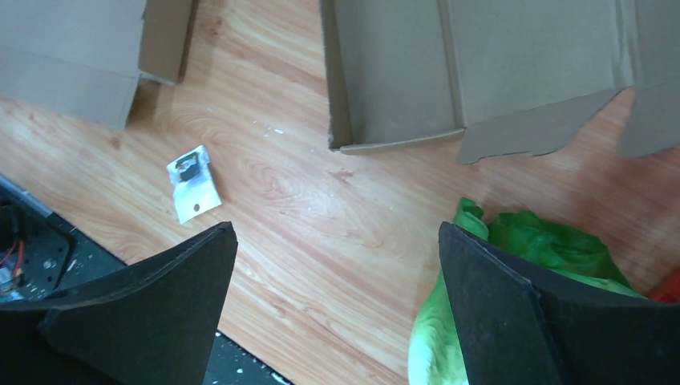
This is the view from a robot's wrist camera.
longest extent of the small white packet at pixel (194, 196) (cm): 6.3
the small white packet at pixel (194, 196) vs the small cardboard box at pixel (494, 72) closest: small cardboard box
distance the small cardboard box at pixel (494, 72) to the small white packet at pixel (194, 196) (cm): 29.2
